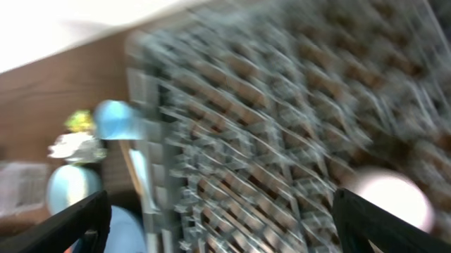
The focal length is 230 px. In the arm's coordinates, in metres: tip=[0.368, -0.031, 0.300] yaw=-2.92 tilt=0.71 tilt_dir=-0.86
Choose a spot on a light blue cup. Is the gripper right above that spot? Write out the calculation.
Light blue cup: pixel (116, 117)
Where the gripper would land: (293, 179)
Offset right in the picture: about -0.335 m
Offset up in the picture: about 0.119 m
Picture right, in the arm's axes = (cos(yaw), sin(yaw)) = (cos(-2.92), sin(-2.92)) = (-0.976, -0.220)
Picture up, in the arm's axes = (-sin(yaw), cos(yaw)) = (0.220, -0.976)
Move = offset right * picture right + offset up * picture up = -0.335 * (-0.976, -0.220) + 0.119 * (0.220, -0.976) = (0.353, -0.042) m
Goal = tip + move = (0.368, -0.031) + (0.353, -0.042) = (0.721, -0.073) m
Length of the move = sqrt(0.353^2 + (-0.042)^2) = 0.355 m
Lined up (within 0.02 m)? 0.355 >= 0.02, so no
